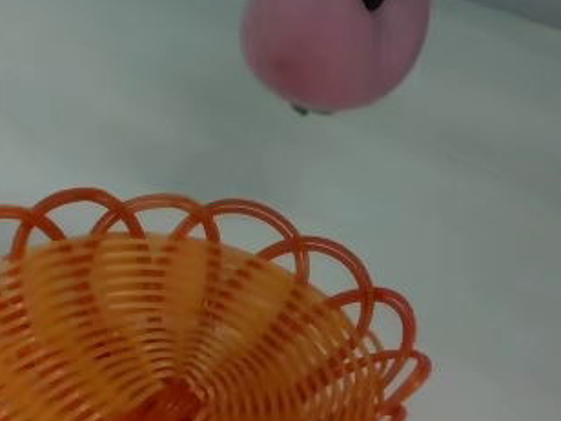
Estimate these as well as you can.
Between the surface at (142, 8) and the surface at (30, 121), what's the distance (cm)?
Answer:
approx. 18.6 cm
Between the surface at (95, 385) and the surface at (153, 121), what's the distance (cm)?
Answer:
approx. 20.8 cm
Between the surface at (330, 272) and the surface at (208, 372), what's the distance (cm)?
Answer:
approx. 9.9 cm
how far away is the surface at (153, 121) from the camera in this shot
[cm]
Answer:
approx. 47.8 cm
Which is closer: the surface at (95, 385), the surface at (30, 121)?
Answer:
the surface at (95, 385)
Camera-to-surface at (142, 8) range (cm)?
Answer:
approx. 61.4 cm
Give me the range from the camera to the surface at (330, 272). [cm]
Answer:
approx. 39.4 cm
